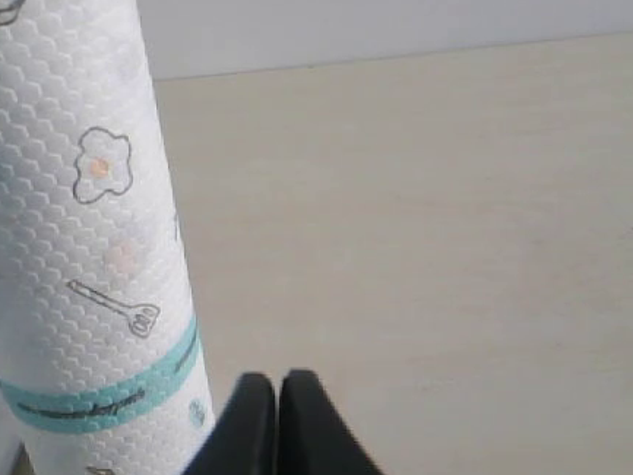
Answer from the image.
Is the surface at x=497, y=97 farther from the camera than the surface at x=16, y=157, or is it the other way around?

Of the surface at x=497, y=97 and the surface at x=16, y=157, the more remote from the camera is the surface at x=497, y=97.

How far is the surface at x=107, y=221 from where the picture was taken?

The distance from the camera to the surface at x=107, y=221 is 22.3 cm.

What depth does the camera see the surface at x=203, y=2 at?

The scene depth at the surface at x=203, y=2 is 61.9 cm.

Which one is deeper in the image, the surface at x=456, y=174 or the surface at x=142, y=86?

Between the surface at x=142, y=86 and the surface at x=456, y=174, the object deeper in the scene is the surface at x=456, y=174.

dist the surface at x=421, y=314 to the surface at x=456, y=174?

A straight line from the surface at x=421, y=314 to the surface at x=456, y=174 would be 13.8 cm long.

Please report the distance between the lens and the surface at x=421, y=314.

From where the picture was taken, the surface at x=421, y=314 is about 37.9 cm away.

